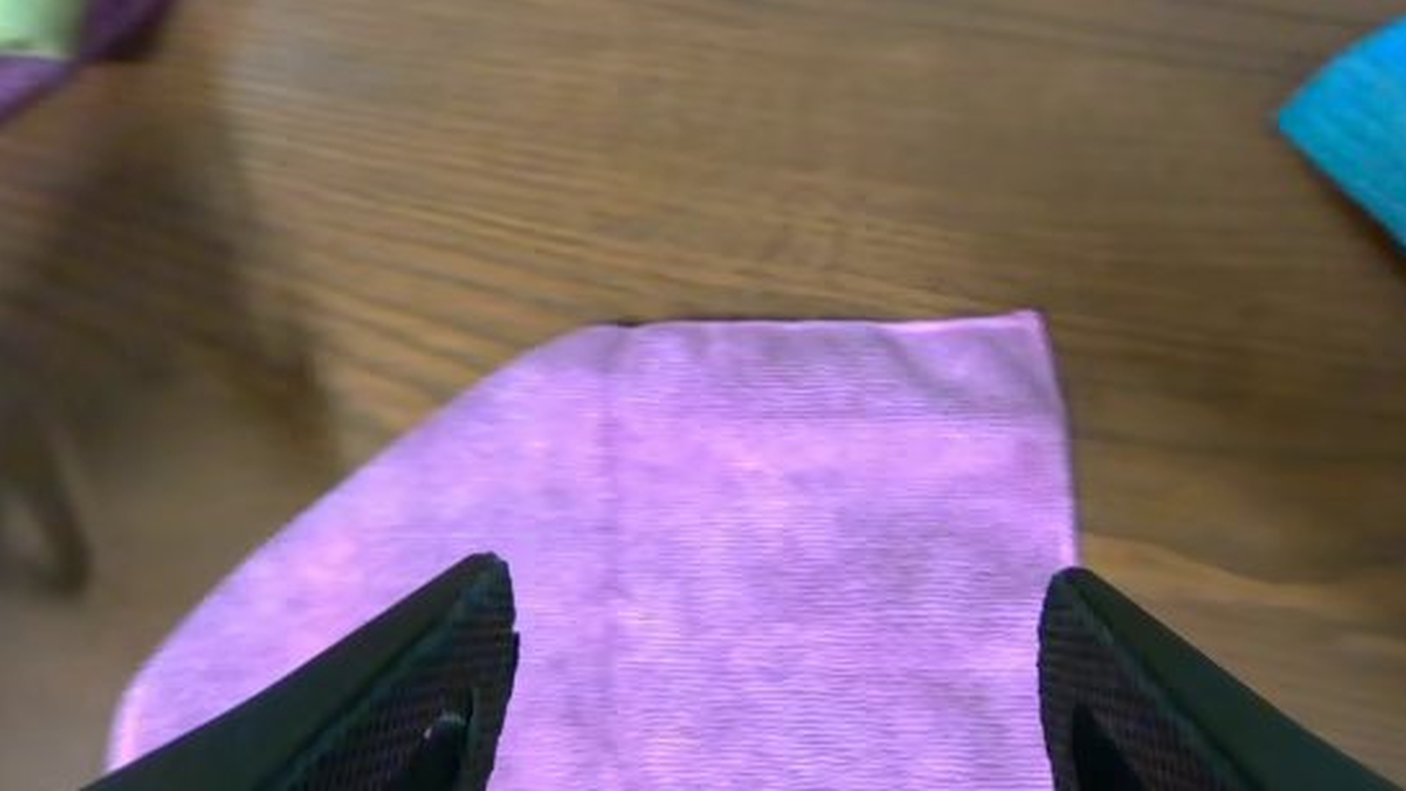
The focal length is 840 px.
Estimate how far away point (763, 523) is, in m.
0.274
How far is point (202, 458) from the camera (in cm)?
30.9
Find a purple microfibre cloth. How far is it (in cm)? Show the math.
Location: (763, 495)
Edge pixels: (257, 551), (1076, 551)
Span in pixels = 1076 − 257 = 819 px
Real span ≈ 26.9 cm
Distance from the camera = focal length × real span / span in pixels = 840 × 26.9 / 819 = 27.6 cm
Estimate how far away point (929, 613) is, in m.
0.258
